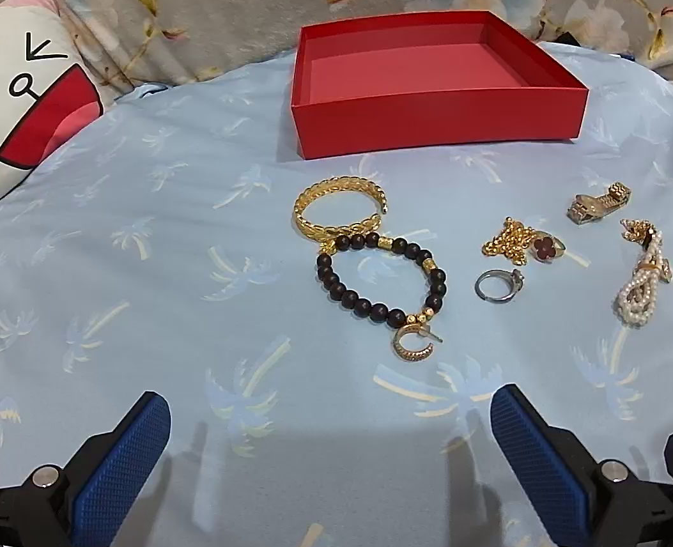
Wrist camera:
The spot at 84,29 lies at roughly 45.7 centimeters from the camera.
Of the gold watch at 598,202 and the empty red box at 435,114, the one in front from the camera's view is the gold watch.
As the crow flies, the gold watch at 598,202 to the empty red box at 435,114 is 13.4 centimeters.
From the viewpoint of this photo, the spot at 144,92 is 53.7 centimeters away.
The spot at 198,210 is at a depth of 26.5 centimeters.
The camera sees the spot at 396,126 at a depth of 27.9 centimeters.
